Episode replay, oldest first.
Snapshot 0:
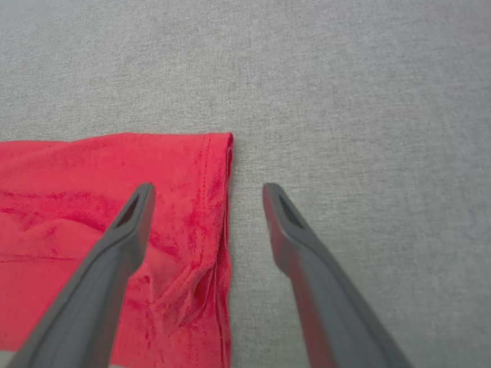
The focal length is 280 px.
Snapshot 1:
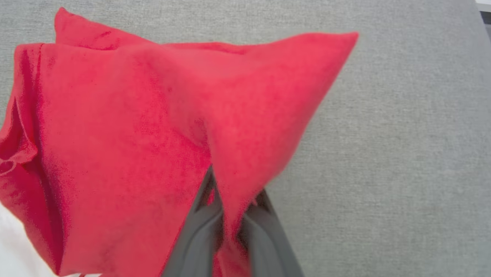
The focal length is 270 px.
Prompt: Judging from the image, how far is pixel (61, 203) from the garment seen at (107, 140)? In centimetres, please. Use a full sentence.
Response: The distance from pixel (61, 203) to the garment seen at (107, 140) is 5.0 centimetres.

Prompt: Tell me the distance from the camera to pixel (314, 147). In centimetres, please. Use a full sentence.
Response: The depth of pixel (314, 147) is 21.3 centimetres.

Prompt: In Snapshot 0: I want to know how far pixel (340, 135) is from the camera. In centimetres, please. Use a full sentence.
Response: Pixel (340, 135) lies at roughly 17.9 centimetres from the camera.

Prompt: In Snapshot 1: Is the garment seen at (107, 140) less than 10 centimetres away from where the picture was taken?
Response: no

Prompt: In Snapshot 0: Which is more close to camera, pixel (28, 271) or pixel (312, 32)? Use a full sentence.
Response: Comparing pixel (28, 271) and pixel (312, 32), the smaller distance from the camera belongs to pixel (28, 271).

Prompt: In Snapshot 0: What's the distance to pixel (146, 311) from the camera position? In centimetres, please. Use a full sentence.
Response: The picture puts pixel (146, 311) at a depth of 14.8 centimetres.

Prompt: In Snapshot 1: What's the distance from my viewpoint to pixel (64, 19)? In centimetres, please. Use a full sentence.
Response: From the lens, pixel (64, 19) is about 21.0 centimetres away.

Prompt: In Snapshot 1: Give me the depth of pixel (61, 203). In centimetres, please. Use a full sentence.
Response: The range from the camera to pixel (61, 203) is 16.5 centimetres.

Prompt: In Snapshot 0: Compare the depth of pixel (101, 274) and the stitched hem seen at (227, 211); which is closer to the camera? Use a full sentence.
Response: For pixel (101, 274) versus the stitched hem seen at (227, 211), closer to the camera is pixel (101, 274).

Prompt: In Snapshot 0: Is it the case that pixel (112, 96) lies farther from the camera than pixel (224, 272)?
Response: yes

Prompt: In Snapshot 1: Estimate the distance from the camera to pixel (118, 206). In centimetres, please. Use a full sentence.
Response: In camera coordinates, pixel (118, 206) has a depth of 16.4 centimetres.

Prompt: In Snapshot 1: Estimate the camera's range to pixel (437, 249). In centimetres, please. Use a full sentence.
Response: The estimated depth of pixel (437, 249) from the camera is 20.2 centimetres.

